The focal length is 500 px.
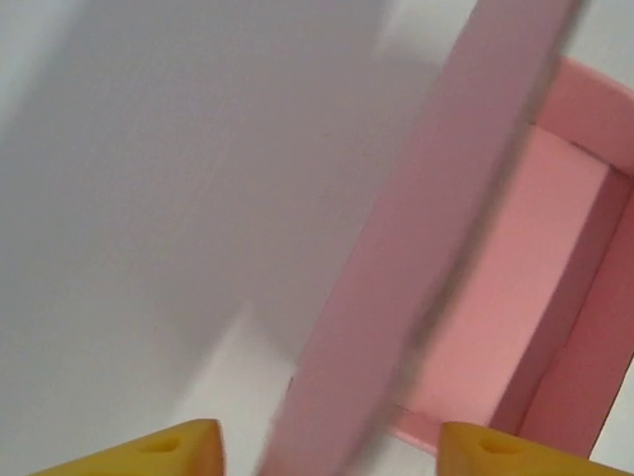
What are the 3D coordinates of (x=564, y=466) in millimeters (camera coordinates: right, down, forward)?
(36, 33, 69)

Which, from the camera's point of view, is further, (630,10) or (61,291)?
(630,10)

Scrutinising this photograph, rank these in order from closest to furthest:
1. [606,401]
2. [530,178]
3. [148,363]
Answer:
[606,401] < [148,363] < [530,178]

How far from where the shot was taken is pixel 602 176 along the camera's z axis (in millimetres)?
244

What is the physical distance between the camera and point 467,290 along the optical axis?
0.758ft

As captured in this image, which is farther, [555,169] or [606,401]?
[555,169]

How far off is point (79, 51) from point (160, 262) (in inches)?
4.10

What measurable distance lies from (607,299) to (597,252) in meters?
0.03

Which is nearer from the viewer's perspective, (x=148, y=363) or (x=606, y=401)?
(x=606, y=401)

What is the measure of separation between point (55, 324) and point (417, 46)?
0.691ft

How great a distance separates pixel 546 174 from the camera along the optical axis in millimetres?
242

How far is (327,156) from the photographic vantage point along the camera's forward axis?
23.5 centimetres

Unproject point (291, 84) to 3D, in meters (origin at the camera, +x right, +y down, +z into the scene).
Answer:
(-0.012, -0.072, 0.239)

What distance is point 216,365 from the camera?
0.22 meters

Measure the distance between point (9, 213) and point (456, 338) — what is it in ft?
0.68

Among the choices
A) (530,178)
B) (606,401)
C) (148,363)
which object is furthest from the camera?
(530,178)

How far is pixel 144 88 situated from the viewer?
0.23 m

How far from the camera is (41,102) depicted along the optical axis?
0.749ft

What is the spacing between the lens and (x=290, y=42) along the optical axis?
243 millimetres

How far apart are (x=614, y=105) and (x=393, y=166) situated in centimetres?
9.6

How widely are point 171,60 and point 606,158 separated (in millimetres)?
214

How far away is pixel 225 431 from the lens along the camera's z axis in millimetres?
213

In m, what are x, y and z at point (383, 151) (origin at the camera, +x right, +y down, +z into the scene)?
(0.032, -0.041, 0.238)
